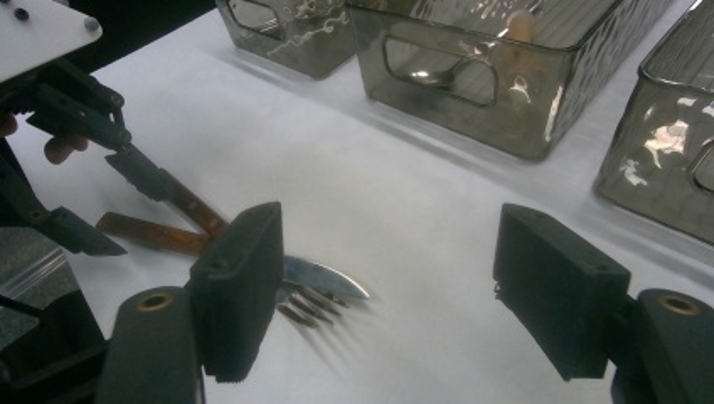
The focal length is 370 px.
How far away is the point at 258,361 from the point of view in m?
0.181

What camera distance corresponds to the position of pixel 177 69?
0.403m

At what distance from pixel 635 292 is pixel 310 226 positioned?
0.172 meters

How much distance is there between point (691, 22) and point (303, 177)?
22.7 cm

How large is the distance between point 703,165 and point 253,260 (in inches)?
7.40

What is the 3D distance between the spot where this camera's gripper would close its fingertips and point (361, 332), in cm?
9.0

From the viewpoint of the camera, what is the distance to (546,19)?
32.8 centimetres

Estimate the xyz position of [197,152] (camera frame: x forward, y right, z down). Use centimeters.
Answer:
(30.1, -13.1, -4.1)

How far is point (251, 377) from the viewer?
0.177m

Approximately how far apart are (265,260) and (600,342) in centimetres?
7.0

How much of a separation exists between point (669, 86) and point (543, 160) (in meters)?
0.087

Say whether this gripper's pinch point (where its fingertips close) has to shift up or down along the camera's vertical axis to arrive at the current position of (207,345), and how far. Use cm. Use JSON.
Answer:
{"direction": "down", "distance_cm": 2.0}

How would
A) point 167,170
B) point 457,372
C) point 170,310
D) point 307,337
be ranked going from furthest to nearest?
1. point 167,170
2. point 307,337
3. point 457,372
4. point 170,310

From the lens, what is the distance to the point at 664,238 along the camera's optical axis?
18.3 cm

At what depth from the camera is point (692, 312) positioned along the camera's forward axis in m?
0.061

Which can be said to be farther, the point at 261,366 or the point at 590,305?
the point at 261,366

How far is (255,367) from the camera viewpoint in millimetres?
180

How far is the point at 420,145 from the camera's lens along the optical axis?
0.258 m

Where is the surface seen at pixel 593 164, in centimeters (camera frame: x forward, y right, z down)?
(22.0, 14.3, -2.3)

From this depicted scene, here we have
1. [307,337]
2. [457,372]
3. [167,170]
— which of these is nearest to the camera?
[457,372]

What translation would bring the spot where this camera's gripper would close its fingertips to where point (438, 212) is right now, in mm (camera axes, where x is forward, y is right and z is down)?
(106, 40, 0)

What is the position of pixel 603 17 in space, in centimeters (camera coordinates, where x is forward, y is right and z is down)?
(18.2, 12.4, -9.3)

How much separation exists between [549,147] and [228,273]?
0.214 metres

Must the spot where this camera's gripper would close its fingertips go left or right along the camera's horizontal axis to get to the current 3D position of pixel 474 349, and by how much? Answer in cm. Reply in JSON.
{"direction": "right", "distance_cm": 4.5}

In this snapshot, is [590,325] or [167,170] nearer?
[590,325]

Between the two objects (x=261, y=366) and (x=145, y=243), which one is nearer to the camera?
(x=261, y=366)

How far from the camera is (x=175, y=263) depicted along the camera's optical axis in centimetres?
23.0
